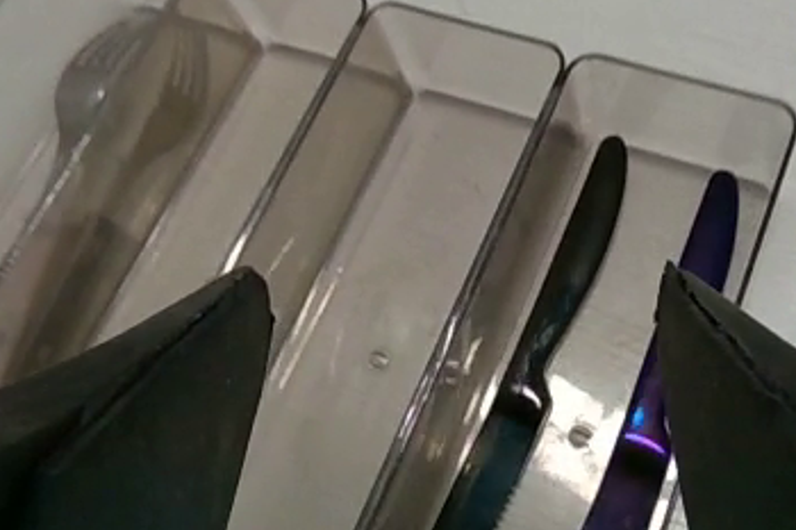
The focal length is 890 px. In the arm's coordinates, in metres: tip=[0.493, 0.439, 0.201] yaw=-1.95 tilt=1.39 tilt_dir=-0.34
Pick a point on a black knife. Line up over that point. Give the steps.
Black knife: pixel (533, 346)
Where the gripper would land: (574, 484)
Offset right in the picture ≈ -0.013 m
Offset up in the picture ≈ 0.048 m
Picture right, in the arm's axes = (cos(yaw), sin(yaw)) = (cos(-1.95), sin(-1.95)) = (-0.370, -0.929)
Picture up, in the arm's axes = (-sin(yaw), cos(yaw)) = (0.929, -0.370)
Move = offset right · picture right + offset up · picture up = -0.013 · (-0.370, -0.929) + 0.048 · (0.929, -0.370) = (0.049, -0.006) m
Target = tip + move = (0.493, 0.439) + (0.049, -0.006) = (0.542, 0.433) m
Distance to move = √(0.049² + (-0.006)²) = 0.049 m
Lined up to begin with (within 0.02 m)? 0.049 ≥ 0.02, so no
